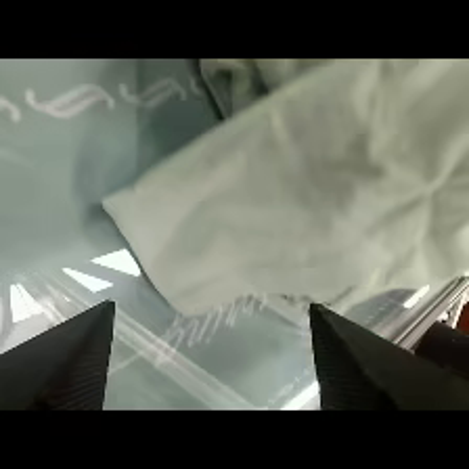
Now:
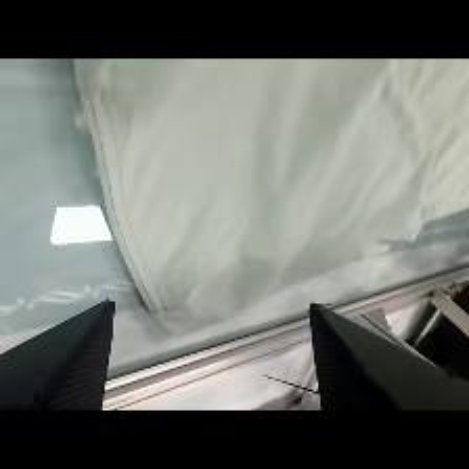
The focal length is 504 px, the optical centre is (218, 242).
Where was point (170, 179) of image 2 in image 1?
out of view
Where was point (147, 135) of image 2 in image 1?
out of view
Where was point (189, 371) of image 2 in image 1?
out of view
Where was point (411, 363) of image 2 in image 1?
on the gripper
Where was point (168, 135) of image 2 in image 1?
out of view
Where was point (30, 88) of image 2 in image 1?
out of view
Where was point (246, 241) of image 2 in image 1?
out of view
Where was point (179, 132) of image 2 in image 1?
out of view
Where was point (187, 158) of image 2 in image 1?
out of view
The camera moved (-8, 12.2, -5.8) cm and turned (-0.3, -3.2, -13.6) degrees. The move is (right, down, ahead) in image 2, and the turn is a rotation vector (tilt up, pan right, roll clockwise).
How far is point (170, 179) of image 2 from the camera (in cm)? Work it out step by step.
In image 1: out of view, so can't triangulate
Depth by eye ≈ 26.3 cm
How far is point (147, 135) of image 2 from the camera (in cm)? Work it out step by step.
In image 1: out of view, so can't triangulate
Depth by eye ≈ 24.0 cm
